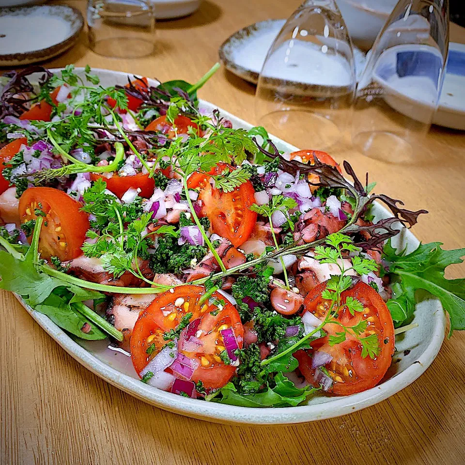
The tomato slice with green rim at (205, 332) — how wide is it in reality? Round it. Don't use digits.
two inches
So how far away from us is the oval ceramic platter at (232, 414) in this picture? Round it. Don't use digits.
twelve inches
Grasp planning: width of the sliced tomato at (351, 348)? Round it. Don't use digits.
two inches
